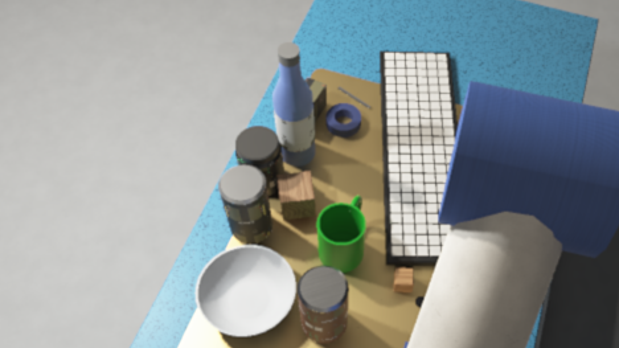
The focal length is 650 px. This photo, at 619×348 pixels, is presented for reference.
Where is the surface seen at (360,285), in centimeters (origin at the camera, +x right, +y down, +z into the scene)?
(7.7, 16.6, 95.0)

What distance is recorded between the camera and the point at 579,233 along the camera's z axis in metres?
0.426

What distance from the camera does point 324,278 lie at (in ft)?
2.707

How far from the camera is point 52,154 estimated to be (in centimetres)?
200.5

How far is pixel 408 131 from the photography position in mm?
1089

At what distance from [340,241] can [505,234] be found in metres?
0.567

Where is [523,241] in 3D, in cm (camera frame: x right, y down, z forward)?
(14.6, 4.6, 42.9)

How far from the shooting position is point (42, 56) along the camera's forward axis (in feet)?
7.329

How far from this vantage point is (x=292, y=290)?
90.5 centimetres

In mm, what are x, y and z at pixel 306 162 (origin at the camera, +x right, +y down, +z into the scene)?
(-4, -18, 1073)

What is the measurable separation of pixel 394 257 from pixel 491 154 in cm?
55.3

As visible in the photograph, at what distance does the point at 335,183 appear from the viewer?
1055 millimetres

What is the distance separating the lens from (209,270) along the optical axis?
93.5 cm

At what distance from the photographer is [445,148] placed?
42.10 inches
